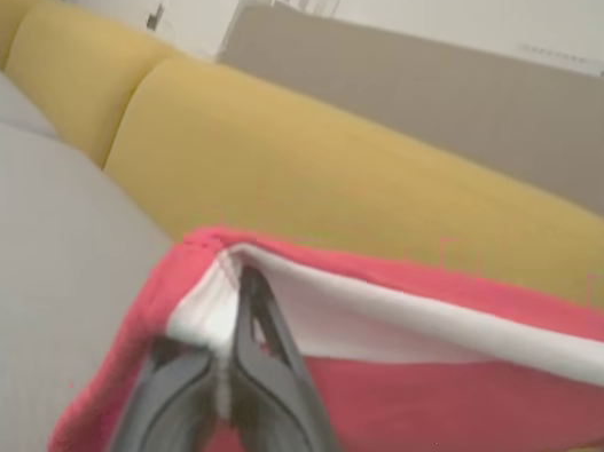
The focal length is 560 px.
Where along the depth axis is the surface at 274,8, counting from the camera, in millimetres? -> 1585 mm
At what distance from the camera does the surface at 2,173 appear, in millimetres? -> 858 mm
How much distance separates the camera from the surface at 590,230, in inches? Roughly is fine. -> 27 in
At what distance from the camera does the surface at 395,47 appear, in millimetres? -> 1245 mm
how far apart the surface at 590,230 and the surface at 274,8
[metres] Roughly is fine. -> 1.17 m
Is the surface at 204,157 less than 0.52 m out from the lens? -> no
